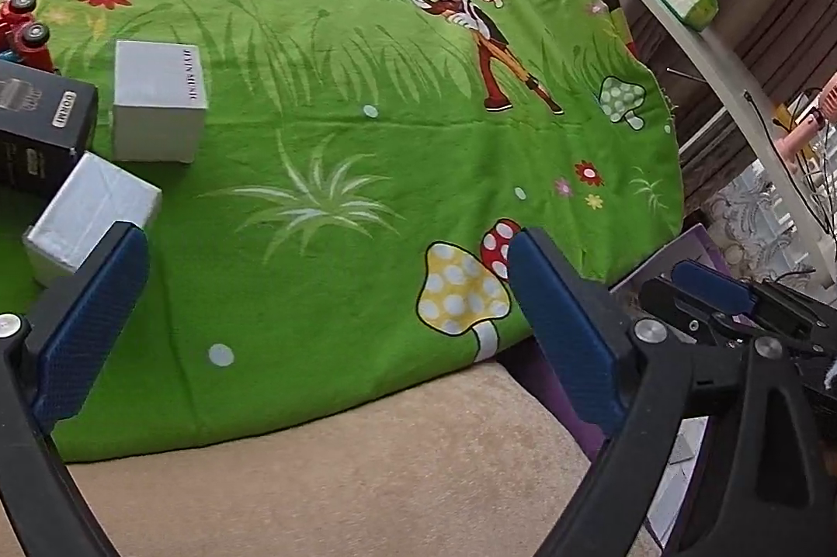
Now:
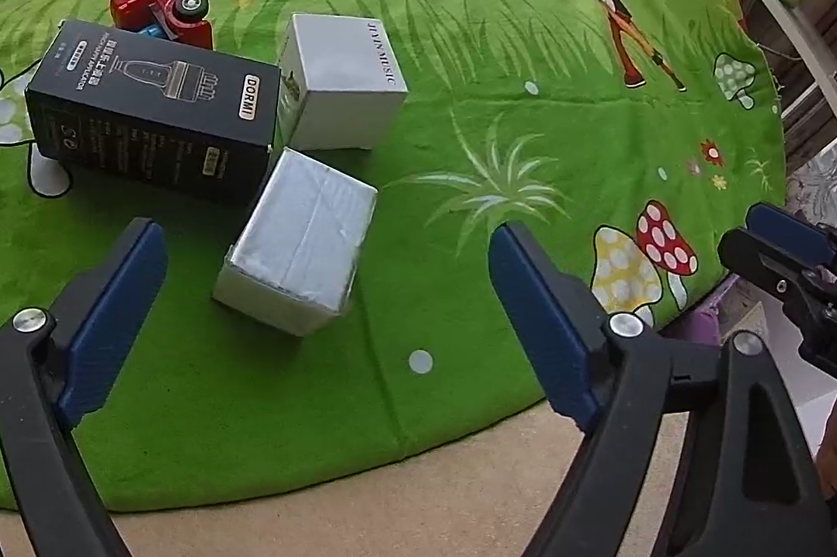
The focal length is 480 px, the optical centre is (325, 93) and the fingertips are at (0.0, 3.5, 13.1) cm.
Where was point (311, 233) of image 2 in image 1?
[95, 221]
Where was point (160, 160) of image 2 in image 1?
out of view
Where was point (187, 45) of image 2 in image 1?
[28, 67]
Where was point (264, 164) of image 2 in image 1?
[70, 165]
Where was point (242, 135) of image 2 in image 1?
[52, 139]
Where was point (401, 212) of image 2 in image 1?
[211, 219]
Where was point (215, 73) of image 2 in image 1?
[41, 89]
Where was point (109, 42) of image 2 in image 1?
out of view
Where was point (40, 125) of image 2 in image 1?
out of view
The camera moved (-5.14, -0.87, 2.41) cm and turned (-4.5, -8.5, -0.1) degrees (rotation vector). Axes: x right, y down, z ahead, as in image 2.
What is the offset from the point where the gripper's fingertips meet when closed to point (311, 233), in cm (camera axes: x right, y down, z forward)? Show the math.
Same point in image 1: (95, 221)
Lens distortion: too large to triangulate
Depth by eye ≈ 13.5 cm
Right of the camera ≈ -0.4 cm
Down from the camera ≈ 4.1 cm
Offset = (right, down, depth) − fingertips = (-0.4, 4.1, 13.5) − (0.0, 3.5, 13.1) = (-0.4, 0.6, 0.4) cm
Would the fingertips close on that exact spot? yes
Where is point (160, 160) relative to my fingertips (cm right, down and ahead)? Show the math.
Same point in image 1: out of view, so can't triangulate
Depth by eye ≈ 15.2 cm
Right of the camera ≈ -5.5 cm
Down from the camera ≈ 2.3 cm
Offset = (right, down, depth) − fingertips = (-5.5, 2.3, 15.2) − (0.0, 3.5, 13.1) = (-5.5, -1.2, 2.1) cm
Would the fingertips close on that exact spot? no
